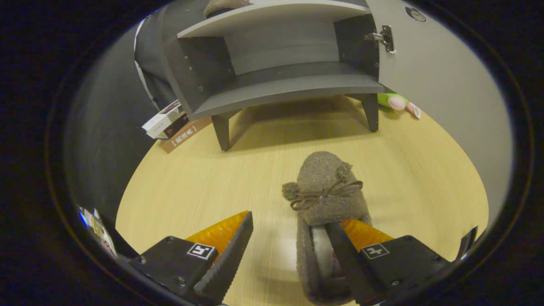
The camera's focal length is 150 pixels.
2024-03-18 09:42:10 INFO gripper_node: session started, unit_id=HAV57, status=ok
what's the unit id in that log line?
HAV57

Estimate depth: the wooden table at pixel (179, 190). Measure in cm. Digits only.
29.4

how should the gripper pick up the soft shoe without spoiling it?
grip it gently by the sides and avoid snagging the bow or squashing the soft material.

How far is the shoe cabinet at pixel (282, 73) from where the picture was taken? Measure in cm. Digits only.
31.6

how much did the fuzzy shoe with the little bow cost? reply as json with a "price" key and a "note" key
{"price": null, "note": "can't tell the price from a photo"}

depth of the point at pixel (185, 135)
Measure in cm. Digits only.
46.4

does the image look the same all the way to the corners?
no, the corners go black

